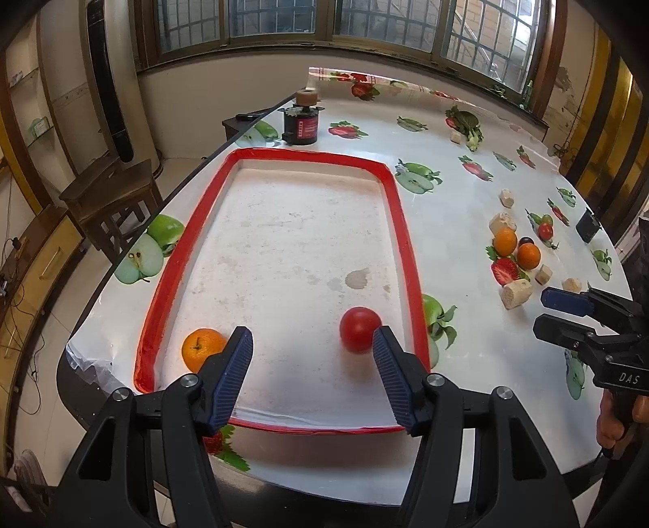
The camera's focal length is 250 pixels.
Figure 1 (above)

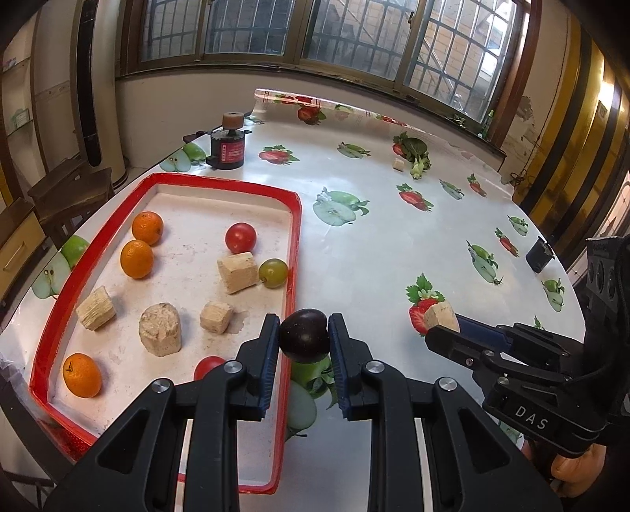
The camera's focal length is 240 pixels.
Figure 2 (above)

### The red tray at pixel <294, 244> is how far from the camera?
About 23.5 cm from the camera.

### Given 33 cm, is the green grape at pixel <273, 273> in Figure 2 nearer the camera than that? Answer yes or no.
Yes

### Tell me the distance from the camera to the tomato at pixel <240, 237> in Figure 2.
About 22.5 cm.

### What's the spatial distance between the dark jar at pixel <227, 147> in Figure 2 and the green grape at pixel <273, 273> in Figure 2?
My estimate is 23.7 cm.

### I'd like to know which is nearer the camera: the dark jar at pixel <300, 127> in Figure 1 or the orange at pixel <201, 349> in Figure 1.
The closer one is the orange.

